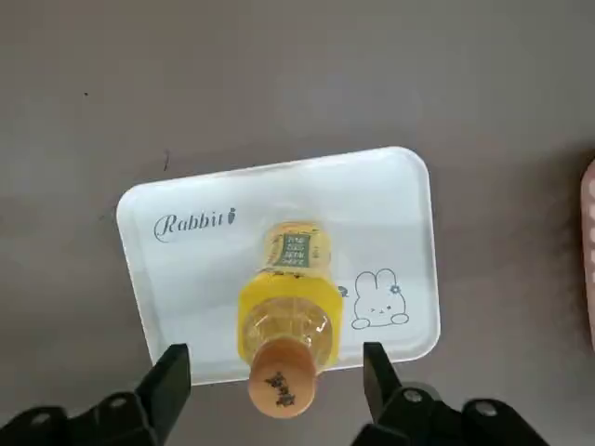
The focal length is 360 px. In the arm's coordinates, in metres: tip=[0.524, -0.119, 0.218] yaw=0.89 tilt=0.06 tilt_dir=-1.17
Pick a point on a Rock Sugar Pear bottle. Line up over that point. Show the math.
Rock Sugar Pear bottle: at (285, 317)
Spot straight below the gripper: (279, 346)
Error right in the image ≈ 0.001 m
Error up in the image ≈ 0.003 m
Image right, in the arm's axes = (cos(yaw), sin(yaw)) = (cos(0.89), sin(0.89)) = (0.629, 0.777)
Image up, in the arm's axes = (-sin(yaw), cos(yaw)) = (-0.777, 0.629)
Move = error right × image right + error up × image up = 0.001 × (0.629, 0.777) + 0.003 × (-0.777, 0.629) = (-0.002, 0.003) m
New position = tip + move = (0.524, -0.119) + (-0.002, 0.003) = (0.522, -0.116) m
Distance to move = √((-0.002)² + 0.003²) = 0.004 m
Lined up already (within 0.02 m)? 0.004 < 0.02, so yes
